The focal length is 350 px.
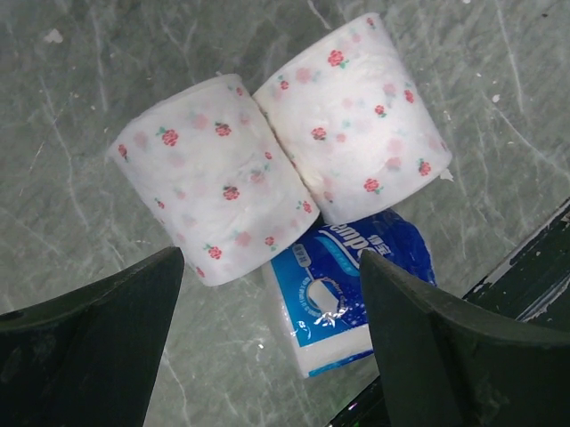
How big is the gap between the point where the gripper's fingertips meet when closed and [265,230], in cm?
7.2

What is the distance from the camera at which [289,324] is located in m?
0.229

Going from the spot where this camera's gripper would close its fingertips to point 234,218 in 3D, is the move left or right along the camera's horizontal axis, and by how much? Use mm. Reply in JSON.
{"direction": "left", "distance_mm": 32}

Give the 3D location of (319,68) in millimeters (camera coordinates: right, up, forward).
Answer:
(22, 91, 214)

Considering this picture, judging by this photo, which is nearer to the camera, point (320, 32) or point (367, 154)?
point (367, 154)

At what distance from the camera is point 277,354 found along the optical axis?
0.344 meters

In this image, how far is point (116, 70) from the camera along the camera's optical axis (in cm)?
29.2

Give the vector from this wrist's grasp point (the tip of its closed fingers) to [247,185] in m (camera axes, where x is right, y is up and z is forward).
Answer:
(-0.024, 0.037, 0.066)

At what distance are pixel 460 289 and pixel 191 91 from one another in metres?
0.320

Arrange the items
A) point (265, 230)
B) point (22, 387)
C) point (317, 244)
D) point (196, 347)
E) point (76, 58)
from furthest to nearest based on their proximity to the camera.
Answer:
point (196, 347) → point (76, 58) → point (317, 244) → point (265, 230) → point (22, 387)

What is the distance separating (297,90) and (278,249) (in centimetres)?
10.2

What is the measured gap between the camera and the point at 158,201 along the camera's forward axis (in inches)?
8.69

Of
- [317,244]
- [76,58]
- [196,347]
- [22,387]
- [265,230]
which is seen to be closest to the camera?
[22,387]

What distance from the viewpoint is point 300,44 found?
30.7cm

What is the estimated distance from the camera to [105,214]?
30.6cm

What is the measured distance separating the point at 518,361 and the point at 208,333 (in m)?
0.316

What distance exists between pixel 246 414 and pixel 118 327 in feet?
0.996

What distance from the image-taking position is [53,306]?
0.282 ft

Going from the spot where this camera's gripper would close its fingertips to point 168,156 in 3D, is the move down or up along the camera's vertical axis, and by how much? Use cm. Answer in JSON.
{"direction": "up", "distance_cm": 5.4}

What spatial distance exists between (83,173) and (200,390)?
0.758ft

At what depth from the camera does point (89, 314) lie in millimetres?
83

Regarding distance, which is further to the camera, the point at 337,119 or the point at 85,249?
the point at 85,249

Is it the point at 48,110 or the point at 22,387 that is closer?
the point at 22,387

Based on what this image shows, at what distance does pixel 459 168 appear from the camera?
34.0 centimetres

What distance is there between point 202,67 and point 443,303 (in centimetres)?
28.3

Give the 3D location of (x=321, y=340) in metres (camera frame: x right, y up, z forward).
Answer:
(0.025, -0.083, 0.233)

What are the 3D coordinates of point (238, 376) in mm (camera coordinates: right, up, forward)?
(-45, -159, 342)
